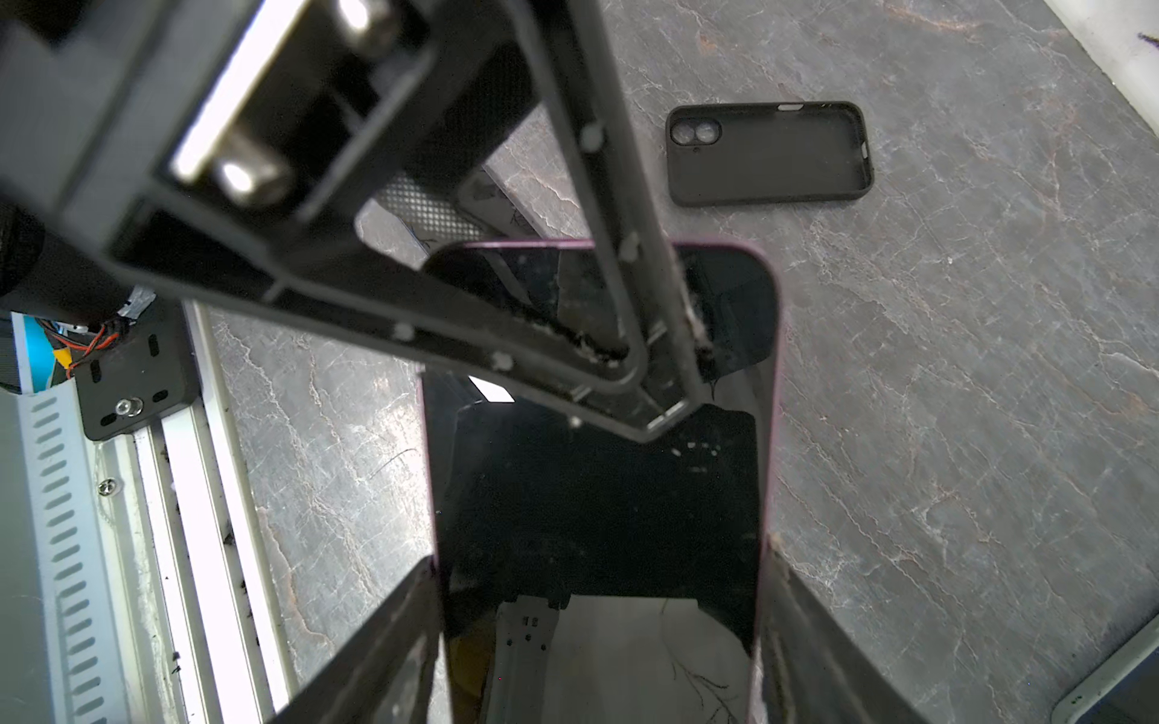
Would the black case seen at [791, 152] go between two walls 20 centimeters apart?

Yes.

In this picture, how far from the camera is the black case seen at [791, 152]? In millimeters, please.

313 millimeters.

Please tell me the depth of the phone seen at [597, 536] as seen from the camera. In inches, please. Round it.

4 inches.

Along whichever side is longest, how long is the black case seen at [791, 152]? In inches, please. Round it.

6 inches.

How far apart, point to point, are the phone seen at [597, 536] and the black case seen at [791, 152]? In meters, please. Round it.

0.32 meters.

